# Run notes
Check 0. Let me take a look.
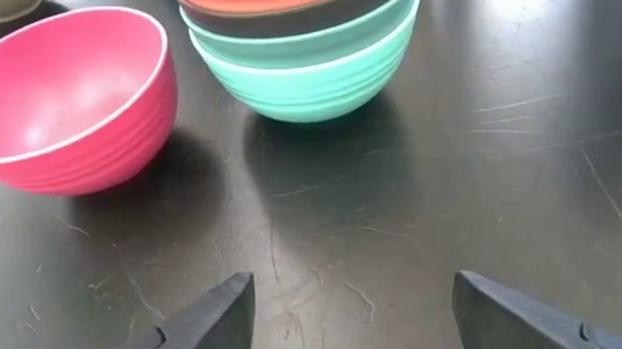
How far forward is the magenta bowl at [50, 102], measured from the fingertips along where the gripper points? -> 20.4 cm
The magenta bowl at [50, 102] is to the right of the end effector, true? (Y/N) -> N
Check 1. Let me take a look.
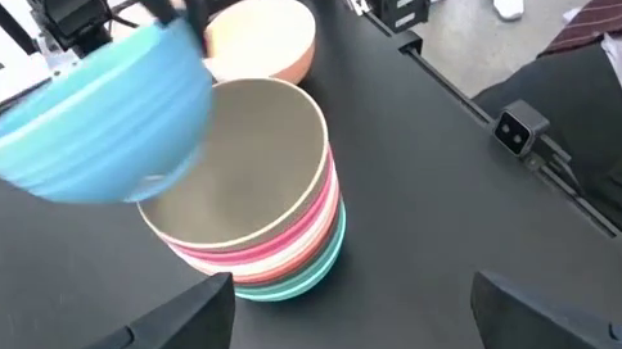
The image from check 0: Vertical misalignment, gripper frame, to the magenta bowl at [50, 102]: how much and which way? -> up by 3.5 cm
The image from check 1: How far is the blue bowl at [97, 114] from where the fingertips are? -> 16.1 cm
